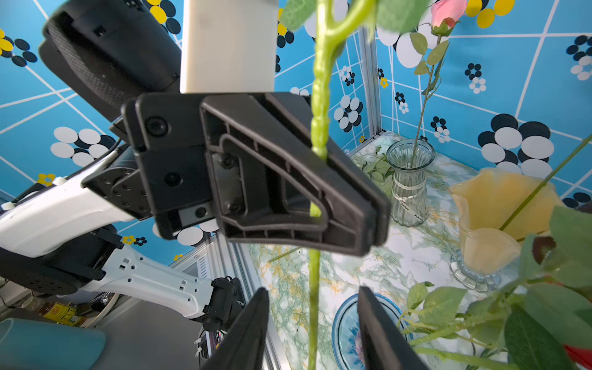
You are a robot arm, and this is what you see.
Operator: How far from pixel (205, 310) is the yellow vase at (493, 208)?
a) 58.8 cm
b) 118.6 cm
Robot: a) 58.8 cm
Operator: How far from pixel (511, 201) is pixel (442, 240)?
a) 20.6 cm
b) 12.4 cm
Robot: a) 20.6 cm
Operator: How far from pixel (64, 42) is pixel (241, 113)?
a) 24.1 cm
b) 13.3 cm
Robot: b) 13.3 cm
